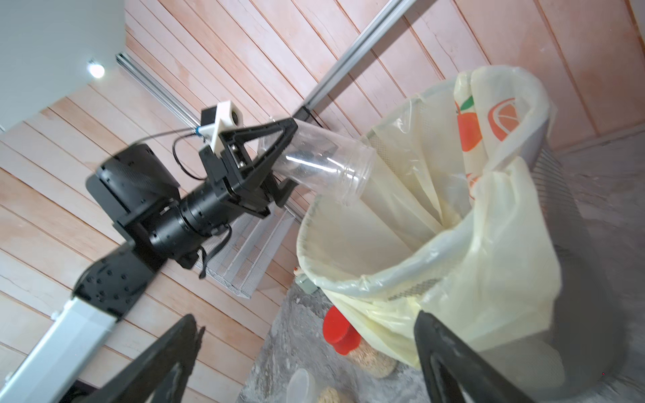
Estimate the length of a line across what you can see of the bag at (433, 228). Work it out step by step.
Physical span ≈ 23.5 cm
Opposite edges: (299, 233), (545, 225)
Apparent span = √((545 - 299)² + (233 - 225)²) = 246 px
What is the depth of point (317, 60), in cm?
52.5
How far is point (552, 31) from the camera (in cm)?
34.9
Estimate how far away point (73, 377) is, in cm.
25.5
